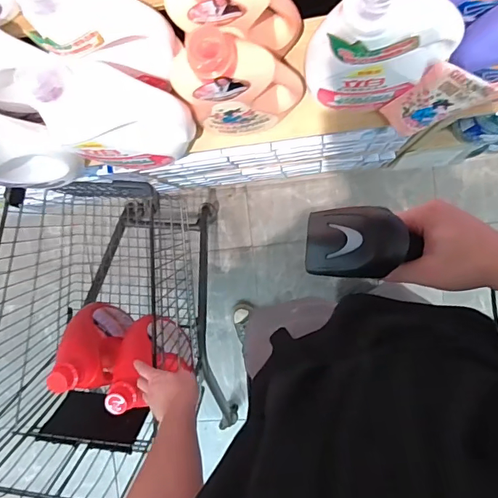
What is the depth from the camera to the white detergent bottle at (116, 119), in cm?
65.4
